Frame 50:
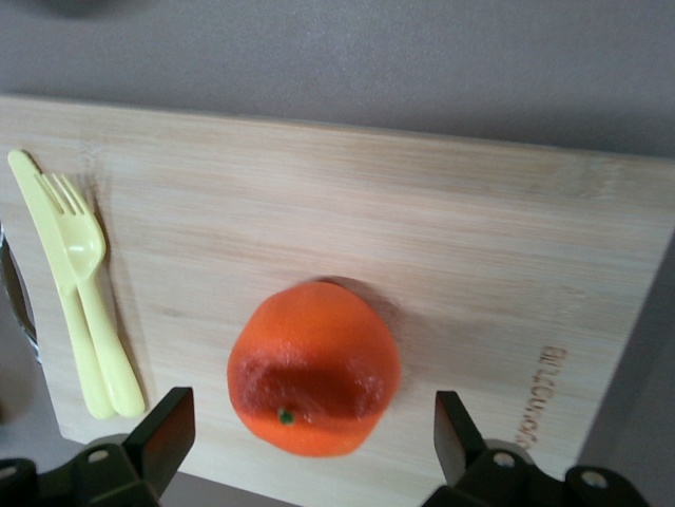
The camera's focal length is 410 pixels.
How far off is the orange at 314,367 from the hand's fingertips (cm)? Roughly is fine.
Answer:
2
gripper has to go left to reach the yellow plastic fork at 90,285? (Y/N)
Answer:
Y
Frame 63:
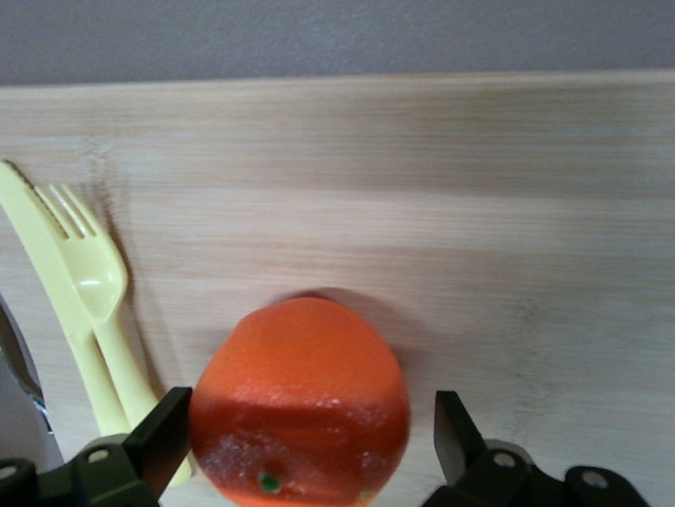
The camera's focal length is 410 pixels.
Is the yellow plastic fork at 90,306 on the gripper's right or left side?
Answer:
left
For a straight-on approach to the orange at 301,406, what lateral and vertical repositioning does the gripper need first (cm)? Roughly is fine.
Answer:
0 to the left; 2 up
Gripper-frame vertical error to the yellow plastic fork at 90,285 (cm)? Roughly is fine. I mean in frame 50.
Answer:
4 up
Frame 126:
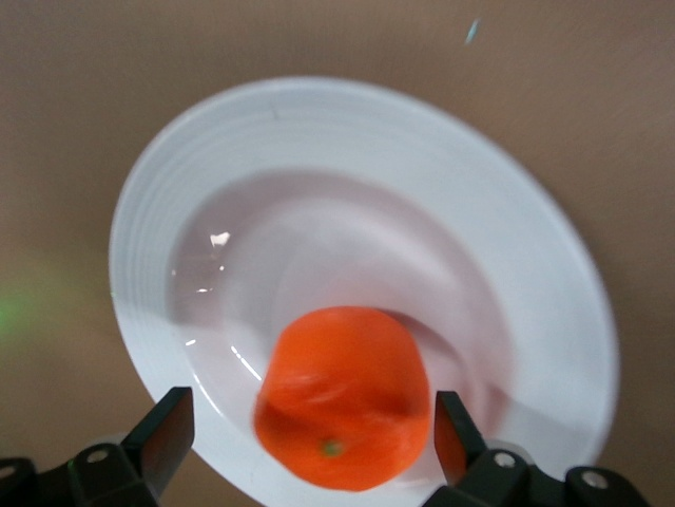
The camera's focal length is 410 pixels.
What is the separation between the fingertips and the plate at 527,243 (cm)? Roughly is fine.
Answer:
10
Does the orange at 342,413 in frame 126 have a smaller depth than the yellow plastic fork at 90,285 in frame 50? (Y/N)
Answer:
Y
